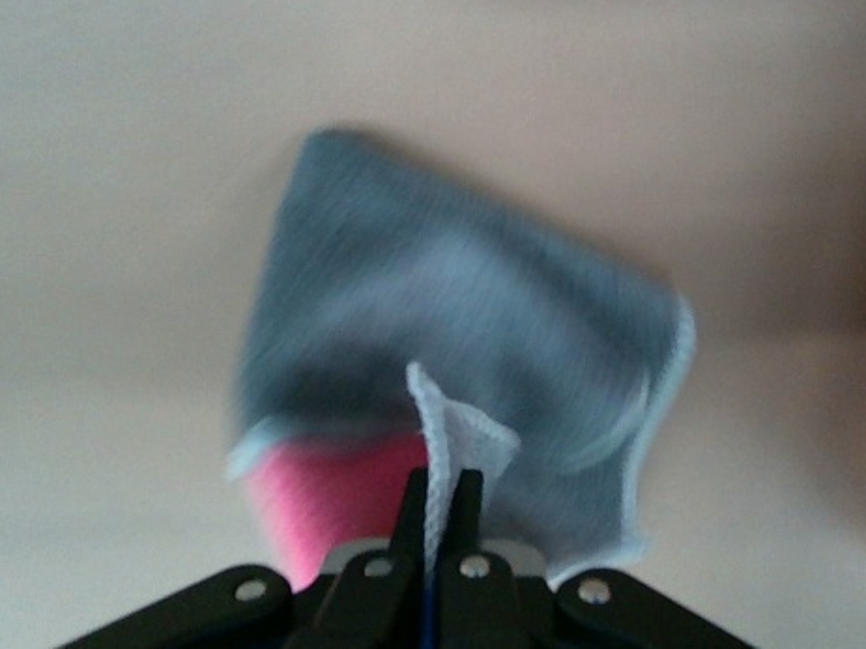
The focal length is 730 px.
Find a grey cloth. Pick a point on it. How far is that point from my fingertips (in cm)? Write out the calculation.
Where the fingertips would meet: pixel (449, 513), depth ≈ 16.4 cm
Grey cloth: pixel (399, 266), depth ≈ 21.9 cm
Forward = object depth - fingertip depth = 21.9 - 16.4 = 5.5 cm
Right of the fingertips ≈ -1.9 cm
Down from the fingertips ≈ -5.5 cm
Straight-line distance = √(forward² + right² + down²) = √(5.5² + (-1.9)² + (-5.5)²) = 8.0 cm
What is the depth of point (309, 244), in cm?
21.8
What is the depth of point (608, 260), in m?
0.23
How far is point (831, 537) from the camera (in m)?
0.28
